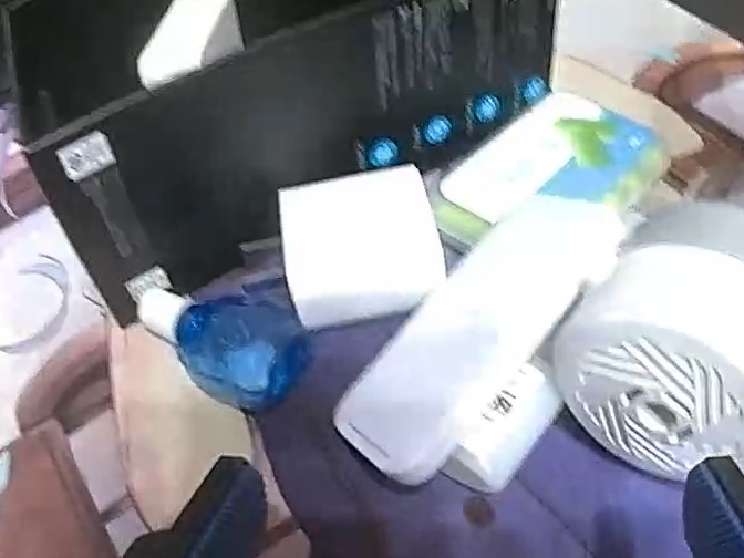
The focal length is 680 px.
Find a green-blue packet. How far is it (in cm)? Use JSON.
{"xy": [551, 158], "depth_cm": 21.7}
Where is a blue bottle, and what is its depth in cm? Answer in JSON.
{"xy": [231, 347], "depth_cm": 17.5}
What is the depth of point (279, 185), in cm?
20.0
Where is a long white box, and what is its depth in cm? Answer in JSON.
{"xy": [481, 334], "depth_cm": 16.2}
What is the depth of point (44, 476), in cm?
16.0
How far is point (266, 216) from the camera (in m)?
0.204
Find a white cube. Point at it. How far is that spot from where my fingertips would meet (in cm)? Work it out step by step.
Where the fingertips would meet: pixel (473, 461), depth ~ 13.1 cm
White cube: pixel (360, 245), depth ~ 18.0 cm
Forward = object depth - fingertip depth = 18.0 - 13.1 = 4.9 cm
Right of the fingertips ~ -3.0 cm
Down from the fingertips ~ -4.5 cm
Total distance = sqrt(forward**2 + right**2 + down**2) = sqrt(4.9**2 + (-3.0)**2 + (-4.5)**2) = 7.3 cm
